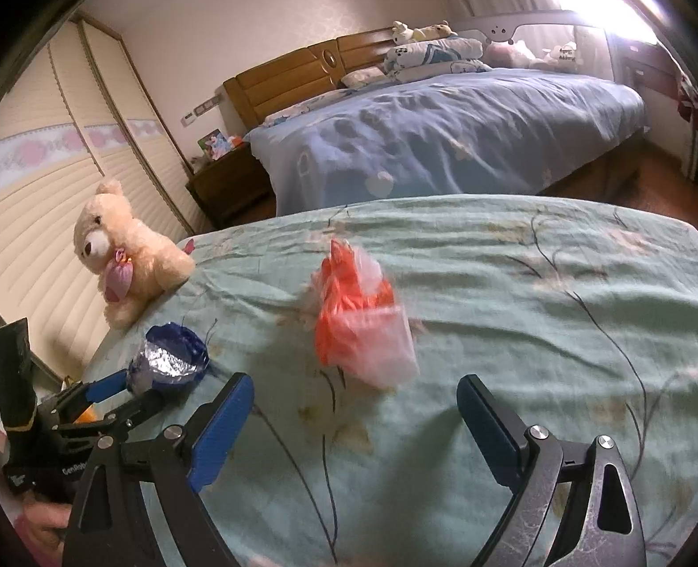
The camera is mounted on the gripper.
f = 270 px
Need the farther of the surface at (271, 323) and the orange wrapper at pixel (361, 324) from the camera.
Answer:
The surface at (271, 323)
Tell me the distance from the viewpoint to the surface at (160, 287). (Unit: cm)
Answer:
29.9 cm
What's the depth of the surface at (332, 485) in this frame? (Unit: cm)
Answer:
9.4 cm
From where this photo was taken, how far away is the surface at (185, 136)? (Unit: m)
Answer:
1.520 m
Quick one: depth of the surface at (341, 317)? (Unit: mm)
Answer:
98 mm
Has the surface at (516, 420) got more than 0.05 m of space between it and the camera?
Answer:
Yes
